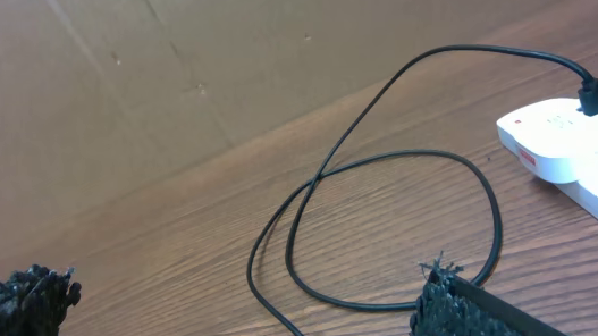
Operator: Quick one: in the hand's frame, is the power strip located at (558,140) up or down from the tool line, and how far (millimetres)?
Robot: Down by 26 mm
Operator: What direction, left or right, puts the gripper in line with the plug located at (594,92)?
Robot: Right
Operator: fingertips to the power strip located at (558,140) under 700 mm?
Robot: Yes
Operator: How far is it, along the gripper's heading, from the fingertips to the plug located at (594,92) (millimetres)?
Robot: About 161 mm
